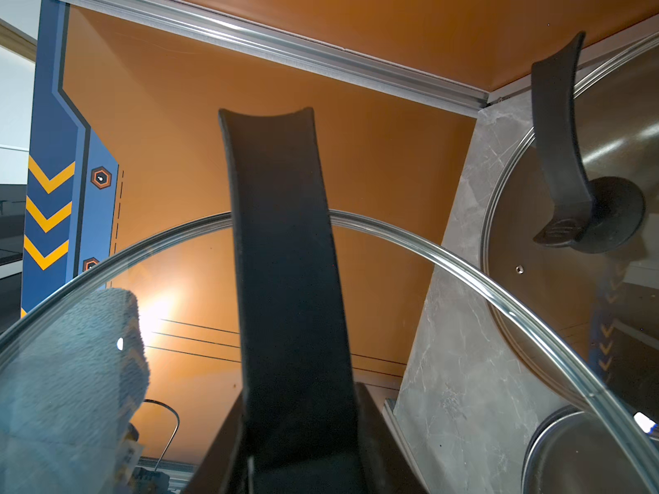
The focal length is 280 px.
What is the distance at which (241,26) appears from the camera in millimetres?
543

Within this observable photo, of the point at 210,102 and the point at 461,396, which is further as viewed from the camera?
the point at 210,102

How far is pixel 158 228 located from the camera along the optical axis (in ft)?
2.012

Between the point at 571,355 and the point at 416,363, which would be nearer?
the point at 571,355

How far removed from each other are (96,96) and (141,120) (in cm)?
10.2

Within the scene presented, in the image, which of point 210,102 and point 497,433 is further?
point 210,102

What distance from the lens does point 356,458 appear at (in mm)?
80

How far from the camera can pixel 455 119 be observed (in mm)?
674

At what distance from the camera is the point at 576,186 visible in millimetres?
242

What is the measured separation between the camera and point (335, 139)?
64.1 cm

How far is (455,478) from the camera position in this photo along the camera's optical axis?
50.7 centimetres

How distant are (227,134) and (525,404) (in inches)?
19.63

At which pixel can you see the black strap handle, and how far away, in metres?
[281,257], 0.087 metres

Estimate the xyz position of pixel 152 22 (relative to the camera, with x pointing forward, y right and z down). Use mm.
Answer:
(533, -369, -436)

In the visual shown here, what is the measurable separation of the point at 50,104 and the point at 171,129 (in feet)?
0.838

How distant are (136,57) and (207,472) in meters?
0.755

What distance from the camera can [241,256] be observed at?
0.279 ft

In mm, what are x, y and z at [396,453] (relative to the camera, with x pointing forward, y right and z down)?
(67, 15, 45)
